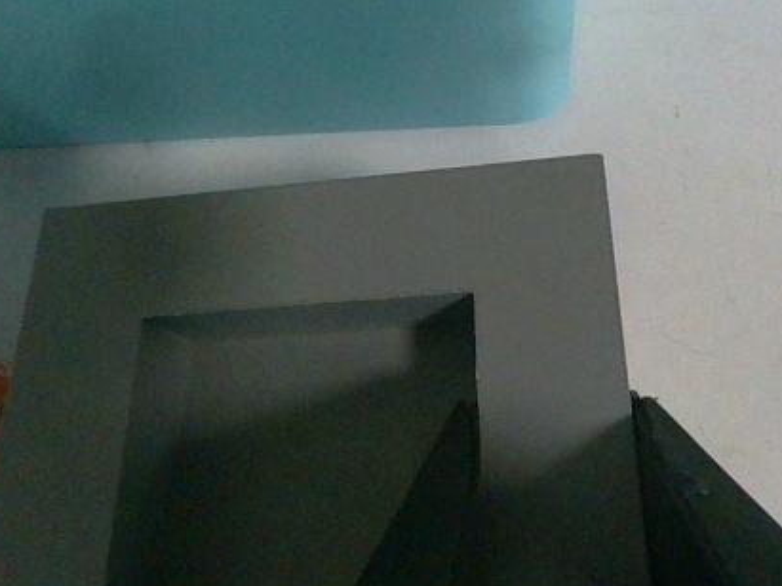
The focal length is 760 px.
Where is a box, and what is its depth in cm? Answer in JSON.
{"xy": [246, 364], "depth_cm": 11.4}
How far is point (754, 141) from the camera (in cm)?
20.0
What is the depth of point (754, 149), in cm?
20.0
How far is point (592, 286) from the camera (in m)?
0.099
